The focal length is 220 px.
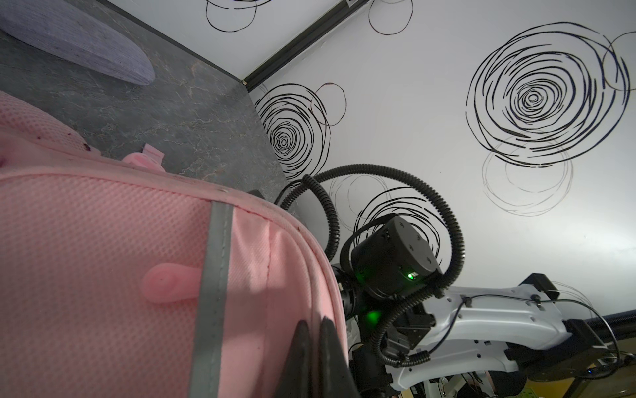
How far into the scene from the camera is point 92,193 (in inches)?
3.75

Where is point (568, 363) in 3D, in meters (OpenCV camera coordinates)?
(0.300, 0.178, 0.262)

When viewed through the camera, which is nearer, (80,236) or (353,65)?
(80,236)

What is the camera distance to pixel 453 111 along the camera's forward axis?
24.18 inches

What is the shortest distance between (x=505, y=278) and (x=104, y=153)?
91.0cm

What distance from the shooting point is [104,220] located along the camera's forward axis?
97 millimetres

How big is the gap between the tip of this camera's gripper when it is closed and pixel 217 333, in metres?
0.04

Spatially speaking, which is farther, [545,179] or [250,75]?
[250,75]

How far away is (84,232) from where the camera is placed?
0.09 meters

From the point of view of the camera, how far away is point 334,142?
71.8 cm

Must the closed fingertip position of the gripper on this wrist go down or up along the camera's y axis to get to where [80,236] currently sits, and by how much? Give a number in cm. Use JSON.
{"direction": "up", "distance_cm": 3.8}

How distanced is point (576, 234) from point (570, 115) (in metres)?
0.28

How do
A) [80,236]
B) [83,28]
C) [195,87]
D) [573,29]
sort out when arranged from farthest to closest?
[573,29] > [195,87] > [83,28] > [80,236]

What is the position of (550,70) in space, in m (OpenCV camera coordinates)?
(0.579, -0.304, 0.547)

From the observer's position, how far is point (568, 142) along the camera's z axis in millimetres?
552

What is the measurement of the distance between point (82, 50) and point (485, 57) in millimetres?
812

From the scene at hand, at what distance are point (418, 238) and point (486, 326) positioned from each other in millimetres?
147

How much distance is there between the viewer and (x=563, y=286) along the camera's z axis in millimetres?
591

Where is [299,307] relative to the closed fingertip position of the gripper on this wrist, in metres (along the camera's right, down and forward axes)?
(-0.006, -0.009, 0.000)

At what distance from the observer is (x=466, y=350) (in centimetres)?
34.4

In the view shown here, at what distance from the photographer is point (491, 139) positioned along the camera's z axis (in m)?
0.60

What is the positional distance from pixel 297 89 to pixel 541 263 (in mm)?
849

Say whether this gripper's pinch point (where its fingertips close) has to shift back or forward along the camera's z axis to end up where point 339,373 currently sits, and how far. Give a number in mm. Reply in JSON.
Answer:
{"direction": "back", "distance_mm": 30}

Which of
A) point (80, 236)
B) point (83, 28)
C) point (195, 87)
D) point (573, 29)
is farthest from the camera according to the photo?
point (573, 29)

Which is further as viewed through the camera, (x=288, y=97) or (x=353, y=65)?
(x=288, y=97)

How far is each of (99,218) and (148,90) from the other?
37.2 centimetres

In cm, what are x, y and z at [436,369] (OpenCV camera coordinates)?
(19.5, 25.2, 35.8)
